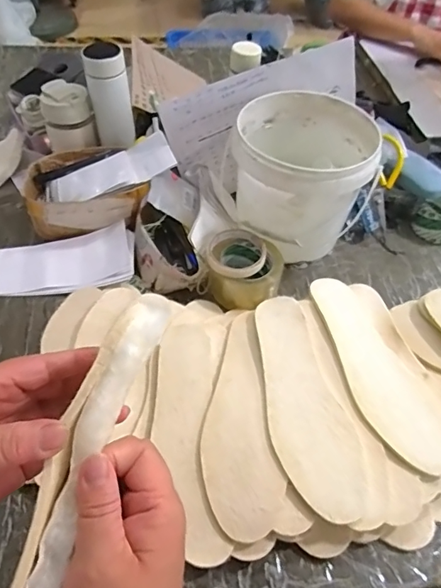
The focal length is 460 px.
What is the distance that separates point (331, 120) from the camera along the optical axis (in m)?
0.76

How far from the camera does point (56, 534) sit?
0.24 metres

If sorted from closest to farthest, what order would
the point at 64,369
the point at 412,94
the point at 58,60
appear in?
the point at 64,369
the point at 58,60
the point at 412,94

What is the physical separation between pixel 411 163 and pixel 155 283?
498 mm

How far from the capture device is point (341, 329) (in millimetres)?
611

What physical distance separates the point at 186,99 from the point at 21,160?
354 millimetres

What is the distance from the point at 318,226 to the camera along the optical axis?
69.7 cm

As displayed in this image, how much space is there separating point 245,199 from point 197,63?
2.171 ft

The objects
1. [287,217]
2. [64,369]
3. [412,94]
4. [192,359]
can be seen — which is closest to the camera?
[64,369]

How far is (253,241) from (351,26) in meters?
0.86

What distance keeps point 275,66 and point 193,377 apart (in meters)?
0.49

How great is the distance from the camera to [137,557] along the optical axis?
0.23m

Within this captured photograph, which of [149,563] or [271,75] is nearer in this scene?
[149,563]

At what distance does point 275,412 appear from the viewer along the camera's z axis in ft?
1.76

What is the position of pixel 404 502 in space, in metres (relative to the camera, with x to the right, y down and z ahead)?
(0.195, 0.221, 0.498)

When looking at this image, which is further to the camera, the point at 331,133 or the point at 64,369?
the point at 331,133

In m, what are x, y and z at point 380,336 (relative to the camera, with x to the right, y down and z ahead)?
(0.215, 0.056, 0.623)

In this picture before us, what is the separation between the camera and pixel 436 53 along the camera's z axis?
110.1 cm

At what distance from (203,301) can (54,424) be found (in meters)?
0.47

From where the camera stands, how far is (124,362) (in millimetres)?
260

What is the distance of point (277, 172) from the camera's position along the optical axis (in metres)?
0.62

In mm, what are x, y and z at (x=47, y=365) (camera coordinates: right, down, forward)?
(-109, 45, 294)

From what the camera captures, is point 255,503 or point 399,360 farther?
point 399,360
